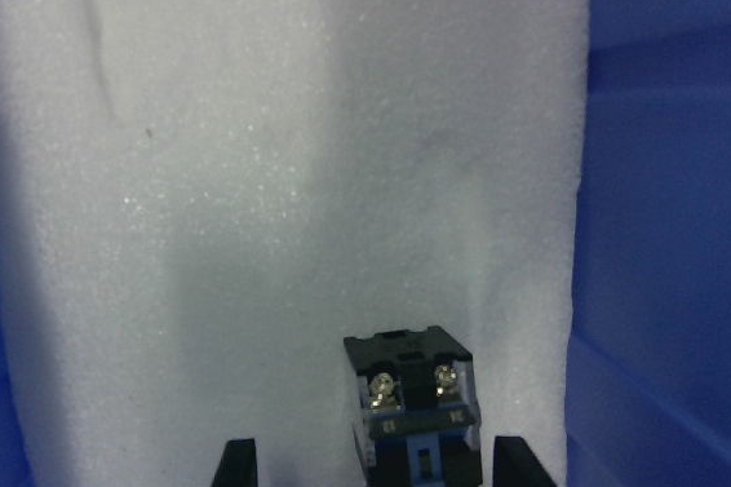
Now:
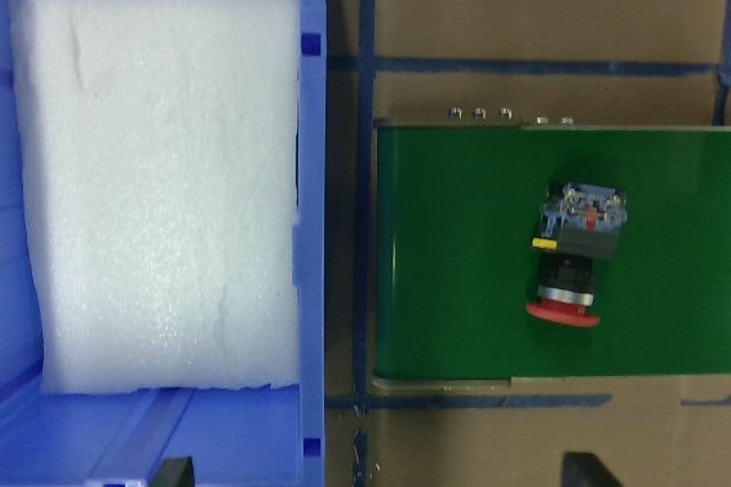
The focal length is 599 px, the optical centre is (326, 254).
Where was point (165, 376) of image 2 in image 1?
out of view
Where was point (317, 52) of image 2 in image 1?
out of view
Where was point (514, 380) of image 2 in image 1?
out of view
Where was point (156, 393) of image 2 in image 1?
out of view
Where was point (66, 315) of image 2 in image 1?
out of view
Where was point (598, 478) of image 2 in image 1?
on the gripper
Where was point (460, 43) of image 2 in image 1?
out of view
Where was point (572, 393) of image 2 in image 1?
out of view
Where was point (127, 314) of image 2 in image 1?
out of view
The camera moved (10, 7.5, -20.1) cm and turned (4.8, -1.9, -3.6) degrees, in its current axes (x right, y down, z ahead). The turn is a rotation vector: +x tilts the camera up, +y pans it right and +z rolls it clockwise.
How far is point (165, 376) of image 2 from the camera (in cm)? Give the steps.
Same point in image 1: out of view, so can't triangulate
Depth ~ 39.0 cm
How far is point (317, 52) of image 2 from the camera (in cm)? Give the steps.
Same point in image 1: out of view, so can't triangulate
Depth ~ 26.3 cm
